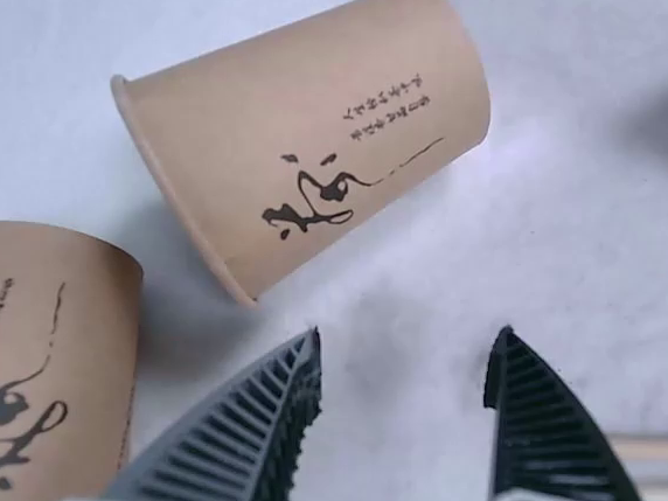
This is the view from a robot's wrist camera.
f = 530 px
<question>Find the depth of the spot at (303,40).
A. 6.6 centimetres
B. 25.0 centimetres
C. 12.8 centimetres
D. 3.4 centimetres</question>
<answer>C</answer>
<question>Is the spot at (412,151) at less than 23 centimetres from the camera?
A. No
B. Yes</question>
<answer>B</answer>
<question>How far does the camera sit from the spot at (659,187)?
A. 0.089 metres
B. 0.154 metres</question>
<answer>B</answer>
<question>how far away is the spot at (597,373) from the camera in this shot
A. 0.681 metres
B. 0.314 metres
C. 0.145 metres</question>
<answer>C</answer>
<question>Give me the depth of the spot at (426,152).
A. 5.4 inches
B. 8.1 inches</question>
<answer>A</answer>
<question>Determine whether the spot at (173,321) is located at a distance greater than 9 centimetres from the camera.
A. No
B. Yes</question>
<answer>B</answer>
